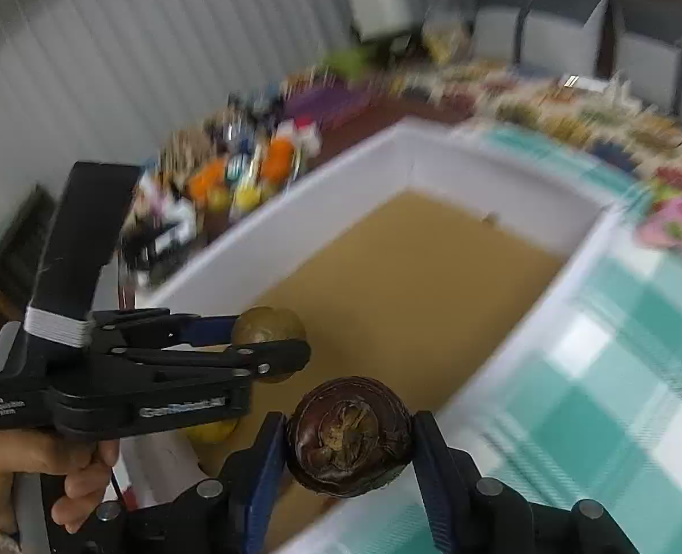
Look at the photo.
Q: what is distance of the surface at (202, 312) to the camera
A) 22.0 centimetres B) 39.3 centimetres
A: B
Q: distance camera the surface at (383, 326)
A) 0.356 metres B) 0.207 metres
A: A
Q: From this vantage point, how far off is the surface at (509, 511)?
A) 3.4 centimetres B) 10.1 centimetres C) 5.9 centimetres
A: C
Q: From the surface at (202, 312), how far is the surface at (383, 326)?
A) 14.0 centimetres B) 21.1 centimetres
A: B
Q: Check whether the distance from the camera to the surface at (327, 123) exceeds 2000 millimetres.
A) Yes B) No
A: B
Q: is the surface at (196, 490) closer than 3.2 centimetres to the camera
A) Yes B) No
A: B
